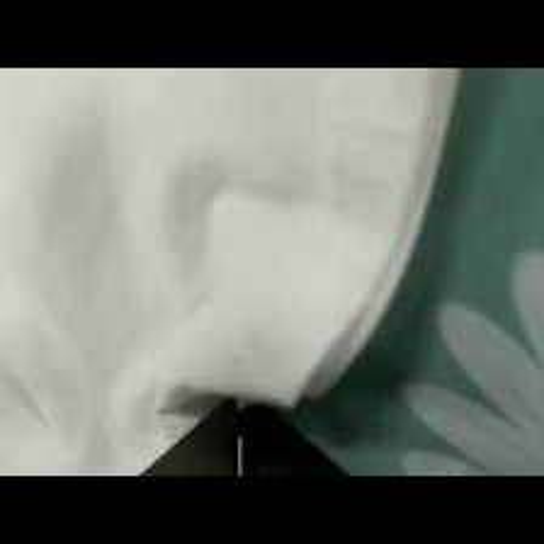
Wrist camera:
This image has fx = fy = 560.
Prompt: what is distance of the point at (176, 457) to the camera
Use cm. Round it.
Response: 14 cm

